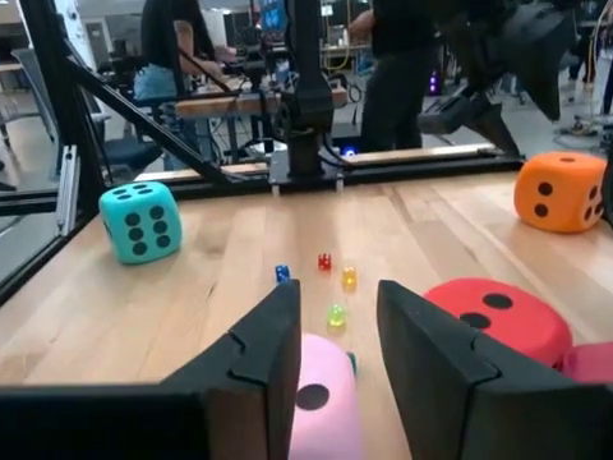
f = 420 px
**Question:** From where the camera stands, is the point at (597, 237) or the point at (447, 375) closer?
**Answer:** the point at (447, 375)

**Question:** What's the z-distance of the point at (152, 192) from the camera?
**Answer:** roughly 49.3 cm

**Question:** Looking at this photo, what's the depth of the point at (128, 152)?
**Answer:** roughly 203.3 cm

**Question:** How far does the point at (461, 196) lie from the point of view of this shot?
**Answer:** roughly 62.8 cm

